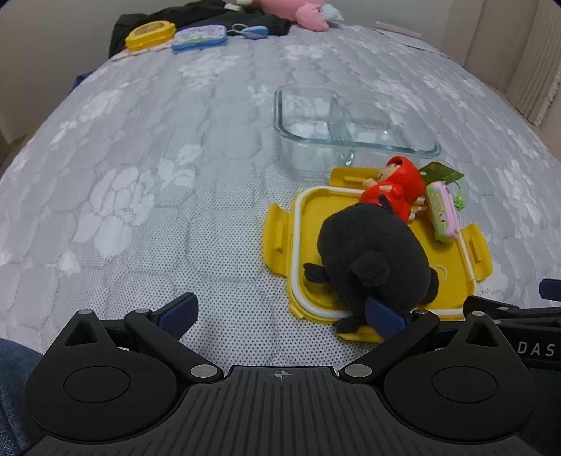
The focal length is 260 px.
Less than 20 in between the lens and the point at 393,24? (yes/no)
no
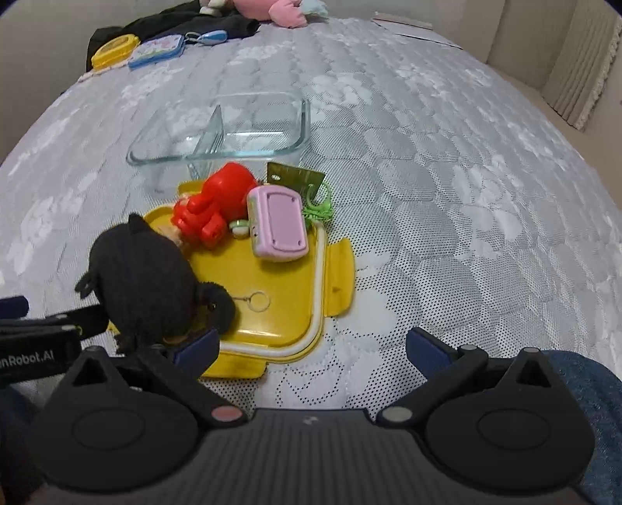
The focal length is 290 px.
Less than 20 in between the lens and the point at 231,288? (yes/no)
yes
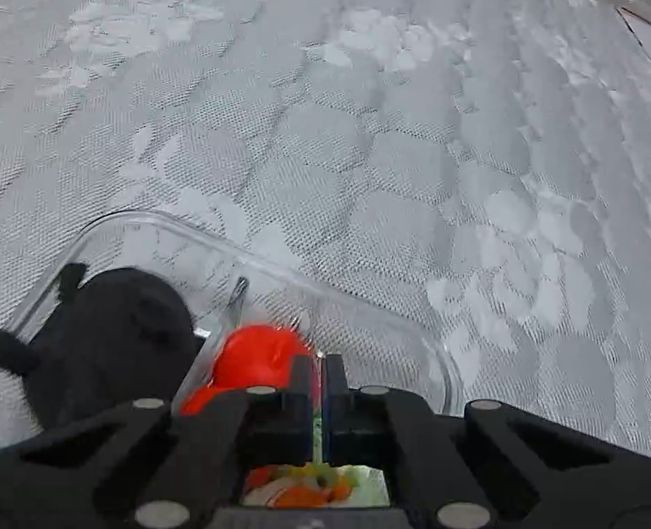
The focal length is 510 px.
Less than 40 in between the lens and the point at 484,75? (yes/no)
yes
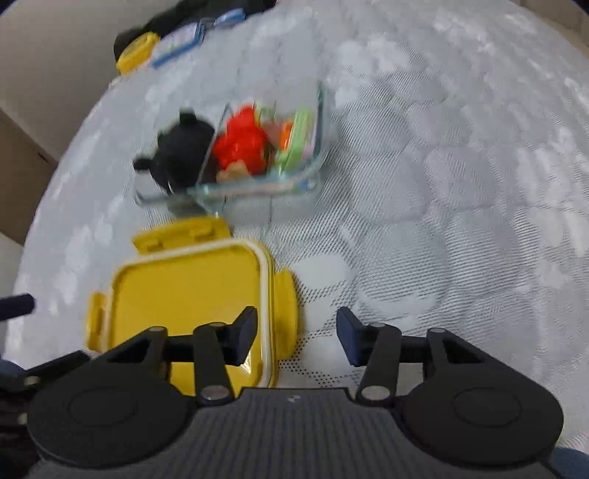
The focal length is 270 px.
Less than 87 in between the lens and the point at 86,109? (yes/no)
yes
